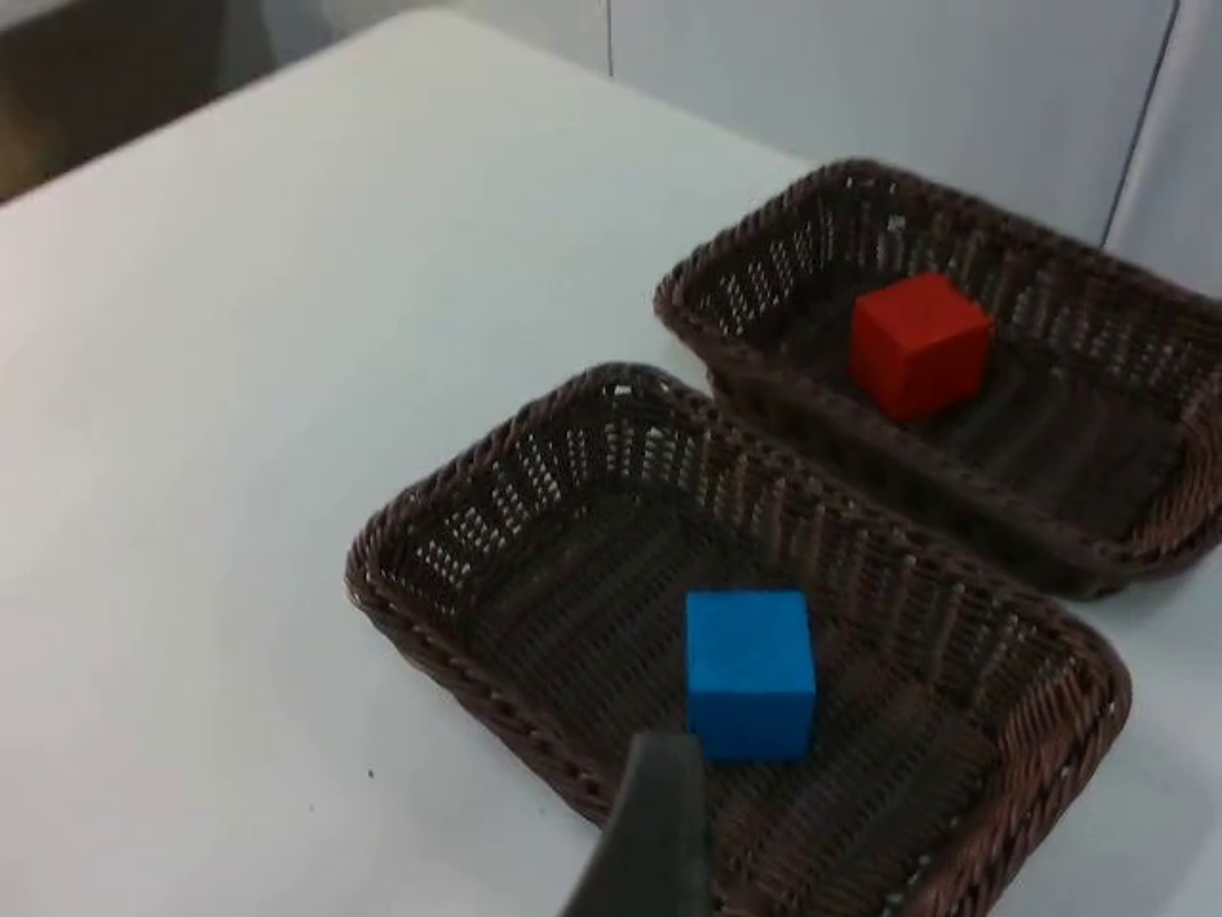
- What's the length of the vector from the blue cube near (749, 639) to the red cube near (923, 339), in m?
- 0.201 m
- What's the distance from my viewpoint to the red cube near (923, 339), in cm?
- 57.6 cm
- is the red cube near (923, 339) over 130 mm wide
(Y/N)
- N
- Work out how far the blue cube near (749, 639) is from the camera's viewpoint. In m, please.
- 0.464 m
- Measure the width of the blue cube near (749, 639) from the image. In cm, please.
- 4.9 cm
